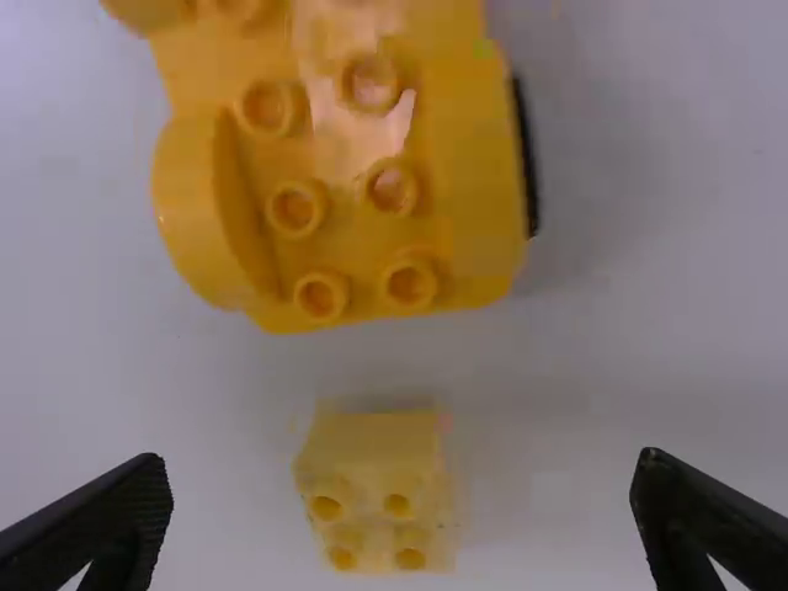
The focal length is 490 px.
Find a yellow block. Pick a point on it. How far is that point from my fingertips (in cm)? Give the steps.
Where the fingertips would meet: pixel (399, 478), depth ≈ 9.5 cm
Yellow block: pixel (337, 171), depth ≈ 7.4 cm
Ahead = object depth - fingertip depth = 7.4 - 9.5 = -2.1 cm
Right of the fingertips ≈ -1.0 cm
Down from the fingertips ≈ -5.5 cm
Total distance = √(ahead² + right² + down²) = √((-2.1)² + (-1.0)² + (-5.5)²) = 6.0 cm
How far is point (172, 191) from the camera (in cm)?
6.8
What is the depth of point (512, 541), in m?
0.131
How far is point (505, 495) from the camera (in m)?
0.124
